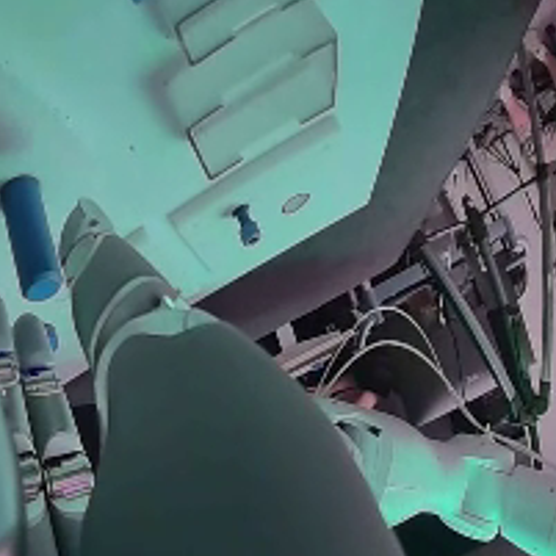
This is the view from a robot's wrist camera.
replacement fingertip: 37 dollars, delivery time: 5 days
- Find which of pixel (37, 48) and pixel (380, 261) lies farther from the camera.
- Pixel (380, 261) is the farther one.
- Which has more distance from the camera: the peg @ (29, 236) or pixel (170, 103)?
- The more distant is pixel (170, 103).
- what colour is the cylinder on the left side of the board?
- blue
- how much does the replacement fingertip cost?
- 37 dollars
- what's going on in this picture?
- a robot hand with grey fingers is reaching over a pale greenish board with pegs and raised outlines on it, with cables and equipment in the background.
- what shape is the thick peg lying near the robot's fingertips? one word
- cylinder
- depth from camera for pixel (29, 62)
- Looks like 9.8 centimeters.
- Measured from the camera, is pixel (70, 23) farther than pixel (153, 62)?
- No.
